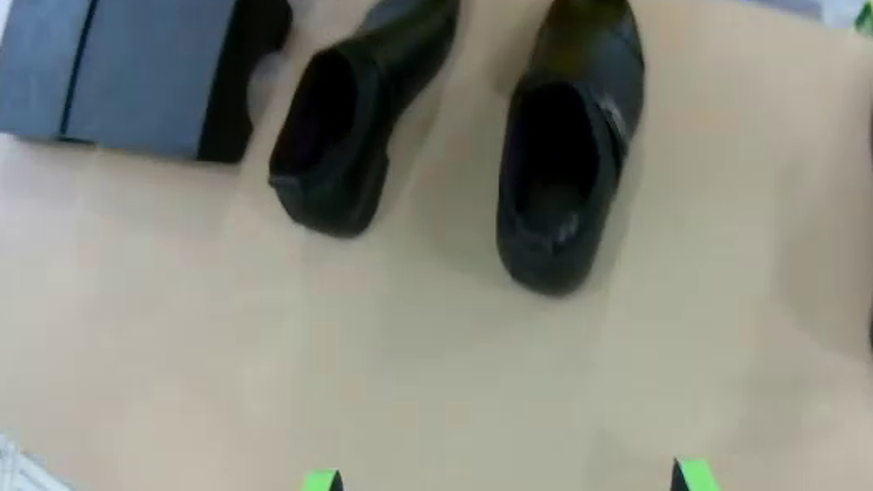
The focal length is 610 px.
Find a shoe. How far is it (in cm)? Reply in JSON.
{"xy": [577, 95], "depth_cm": 37.1}
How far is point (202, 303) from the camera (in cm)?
50.0
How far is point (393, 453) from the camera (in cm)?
44.8
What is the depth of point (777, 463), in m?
0.397
